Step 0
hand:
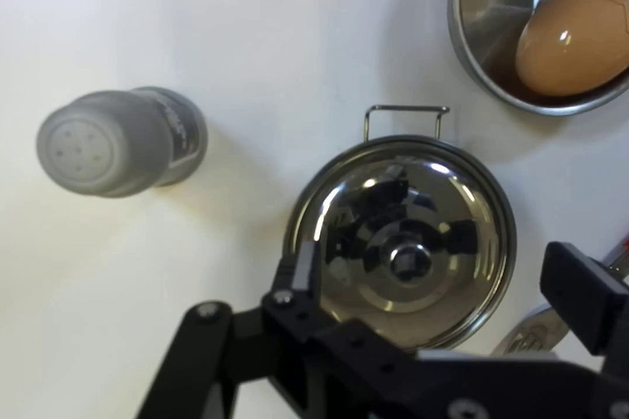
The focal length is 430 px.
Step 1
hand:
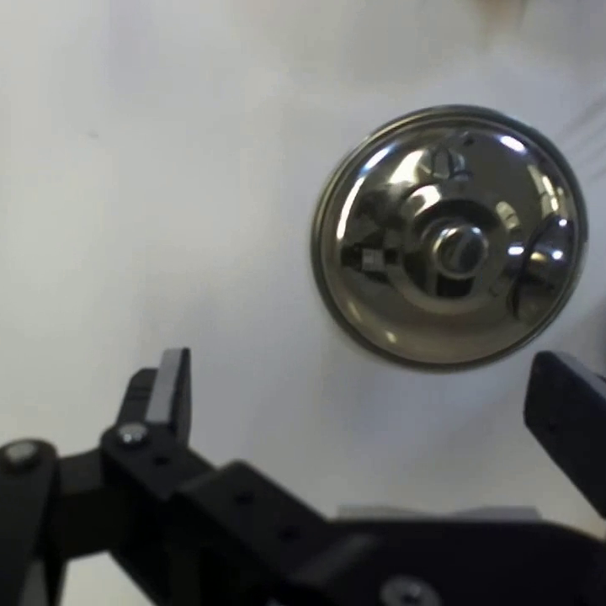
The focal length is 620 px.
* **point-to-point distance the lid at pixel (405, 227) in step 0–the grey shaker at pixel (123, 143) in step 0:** 10.7 centimetres
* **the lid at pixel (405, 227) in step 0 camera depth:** 17.6 centimetres
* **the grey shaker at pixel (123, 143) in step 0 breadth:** 3.6 centimetres
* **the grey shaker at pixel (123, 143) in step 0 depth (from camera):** 13.6 centimetres
